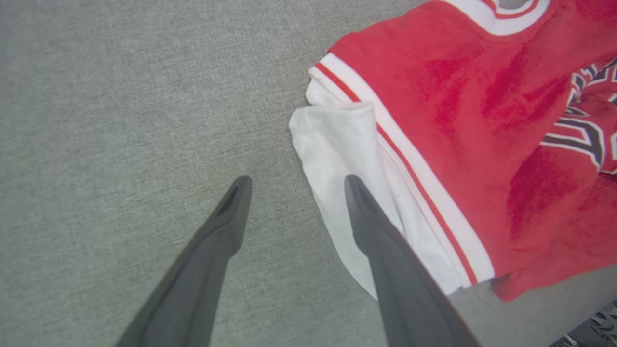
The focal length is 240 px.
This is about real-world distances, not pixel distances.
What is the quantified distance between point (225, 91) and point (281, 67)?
0.04 meters

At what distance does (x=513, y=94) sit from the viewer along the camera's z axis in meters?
0.14

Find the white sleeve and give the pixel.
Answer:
[338, 144]

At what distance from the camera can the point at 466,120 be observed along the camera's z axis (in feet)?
0.46

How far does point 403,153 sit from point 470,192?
1.78 inches

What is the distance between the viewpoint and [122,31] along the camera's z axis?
0.453 ft

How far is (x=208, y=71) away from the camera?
0.14 metres

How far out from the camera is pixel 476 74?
0.14m

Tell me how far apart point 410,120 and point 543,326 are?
0.17 metres

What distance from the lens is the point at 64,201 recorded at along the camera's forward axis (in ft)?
0.40

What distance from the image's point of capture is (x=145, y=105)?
132mm

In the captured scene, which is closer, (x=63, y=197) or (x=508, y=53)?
(x=63, y=197)

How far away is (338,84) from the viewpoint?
0.14 metres

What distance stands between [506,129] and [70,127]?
25.6cm

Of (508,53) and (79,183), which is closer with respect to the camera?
(79,183)

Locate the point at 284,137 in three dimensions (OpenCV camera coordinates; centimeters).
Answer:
(-1.3, -1.6, 13.7)

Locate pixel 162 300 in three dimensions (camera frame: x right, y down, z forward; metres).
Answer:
(-0.035, 0.033, 0.055)
